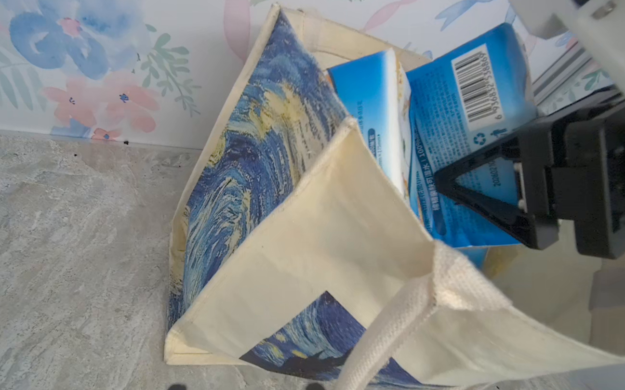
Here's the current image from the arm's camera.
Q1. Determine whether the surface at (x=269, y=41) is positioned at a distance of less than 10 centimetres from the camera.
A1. Nope.

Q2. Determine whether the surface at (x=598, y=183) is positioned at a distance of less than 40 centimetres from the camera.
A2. Yep.

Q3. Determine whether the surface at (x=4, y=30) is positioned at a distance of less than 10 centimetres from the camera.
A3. Nope.

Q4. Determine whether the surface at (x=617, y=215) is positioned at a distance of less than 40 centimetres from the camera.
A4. Yep.

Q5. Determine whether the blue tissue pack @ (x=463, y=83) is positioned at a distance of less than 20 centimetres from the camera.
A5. Nope.

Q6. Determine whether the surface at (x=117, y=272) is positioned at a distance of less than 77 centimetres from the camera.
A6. Yep.

